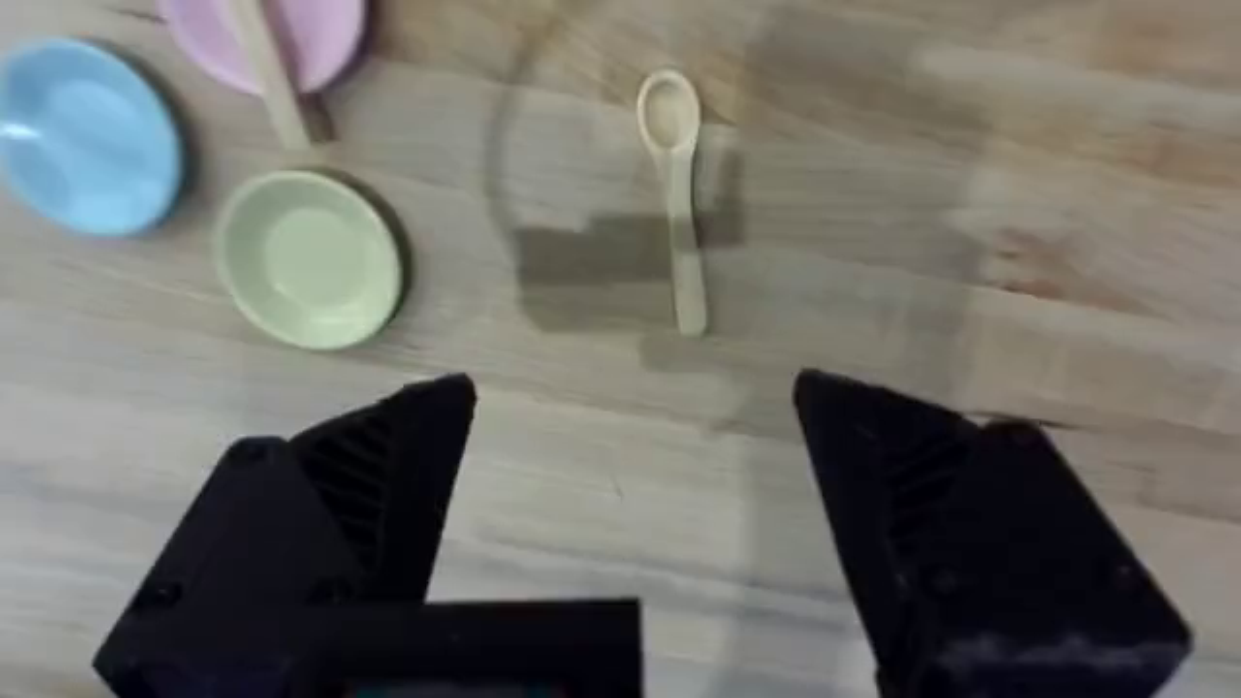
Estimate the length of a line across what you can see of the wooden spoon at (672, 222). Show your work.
Actual size ≈ 10.8 cm
Edge pixels: (667, 68), (676, 328)
Size in pixels = √((676 - 667)² + (328 - 68)²) = 260 px
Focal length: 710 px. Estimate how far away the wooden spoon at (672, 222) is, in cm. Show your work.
Distance = focal length · actual size / size in pixels = 710 · 10.8 / 260 = 29.5 cm
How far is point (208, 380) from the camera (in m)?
0.34
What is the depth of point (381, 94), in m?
0.29
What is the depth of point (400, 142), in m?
0.29
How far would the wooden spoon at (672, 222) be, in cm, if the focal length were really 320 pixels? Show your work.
Distance = focal length · actual size / size in pixels = 320 · 10.8 / 260 = 13.3 cm
